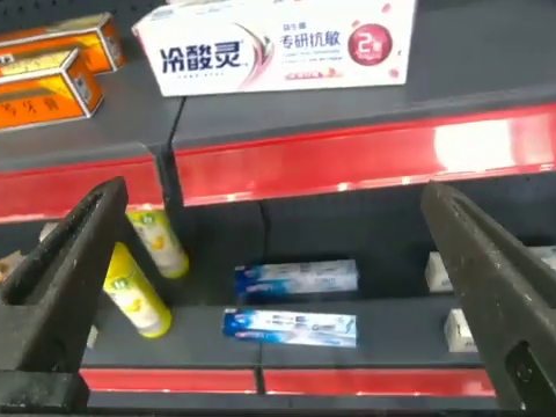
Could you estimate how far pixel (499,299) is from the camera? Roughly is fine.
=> Pixel (499,299) sits about 4 inches away.
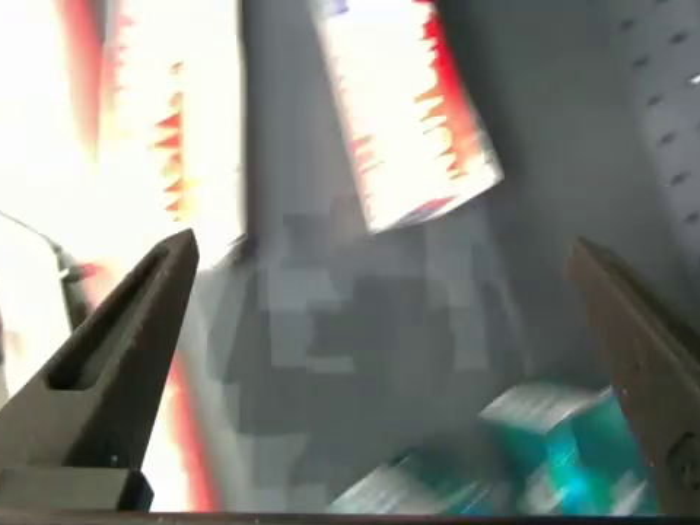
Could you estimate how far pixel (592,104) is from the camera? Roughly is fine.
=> Pixel (592,104) sits about 11 inches away.
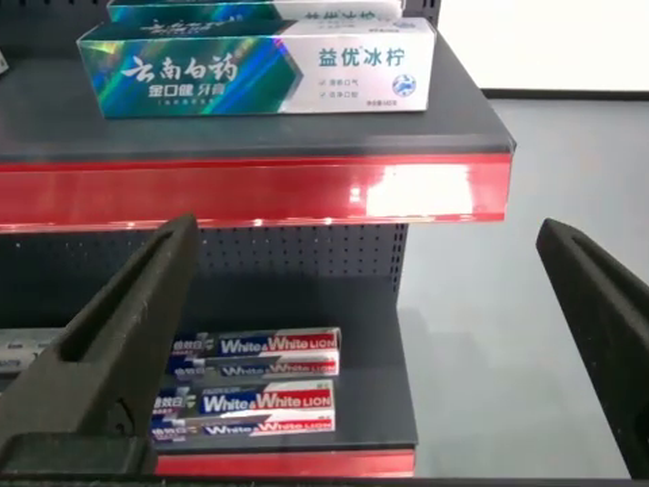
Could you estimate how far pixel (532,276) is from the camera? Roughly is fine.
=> Pixel (532,276) sits about 66 inches away.
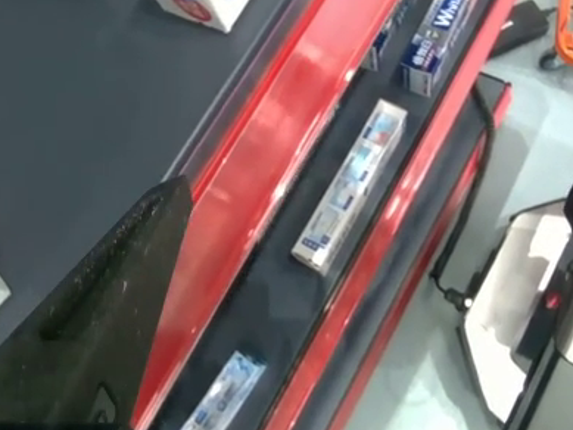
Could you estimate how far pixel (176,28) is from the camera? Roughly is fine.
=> Pixel (176,28) sits about 9 inches away.
